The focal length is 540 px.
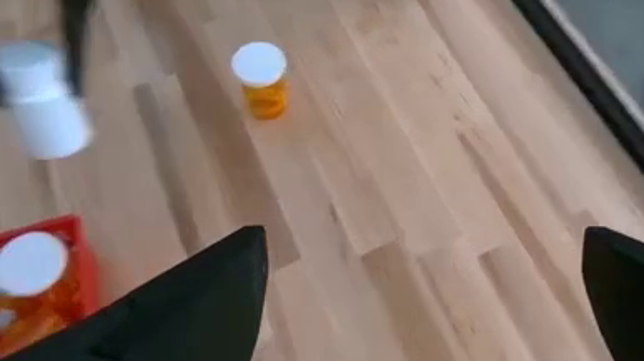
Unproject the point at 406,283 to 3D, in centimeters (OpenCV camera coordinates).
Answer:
(7.2, 8.6, 45.0)

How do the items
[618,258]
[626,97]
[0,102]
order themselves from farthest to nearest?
[626,97] > [0,102] > [618,258]

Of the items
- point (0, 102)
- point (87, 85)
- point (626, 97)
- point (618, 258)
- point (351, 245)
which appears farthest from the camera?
point (87, 85)

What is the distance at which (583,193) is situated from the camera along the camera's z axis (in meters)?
0.472

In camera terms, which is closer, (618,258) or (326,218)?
(618,258)

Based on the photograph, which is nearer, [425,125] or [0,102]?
[0,102]

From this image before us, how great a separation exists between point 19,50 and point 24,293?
15.0 centimetres

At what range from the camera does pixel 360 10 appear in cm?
57.4

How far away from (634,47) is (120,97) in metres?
1.558

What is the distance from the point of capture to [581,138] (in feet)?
1.625

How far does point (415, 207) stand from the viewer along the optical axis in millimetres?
477

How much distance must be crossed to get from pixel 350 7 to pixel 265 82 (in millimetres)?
172

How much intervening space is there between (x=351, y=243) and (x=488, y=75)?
8.78 inches

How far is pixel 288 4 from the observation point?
22.96 inches

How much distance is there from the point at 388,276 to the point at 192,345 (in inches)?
15.28

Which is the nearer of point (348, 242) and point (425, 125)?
point (348, 242)

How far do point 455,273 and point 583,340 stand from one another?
4.50 inches

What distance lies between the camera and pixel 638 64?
151.7 cm

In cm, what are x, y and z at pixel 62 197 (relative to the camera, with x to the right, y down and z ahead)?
(-22.4, 1.4, 50.1)

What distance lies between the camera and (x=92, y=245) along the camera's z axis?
1.578 ft

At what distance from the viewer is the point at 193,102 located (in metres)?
0.536

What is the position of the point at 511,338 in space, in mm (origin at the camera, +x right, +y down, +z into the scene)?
(153, 127, 426)

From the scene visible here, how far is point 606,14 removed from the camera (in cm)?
160.4
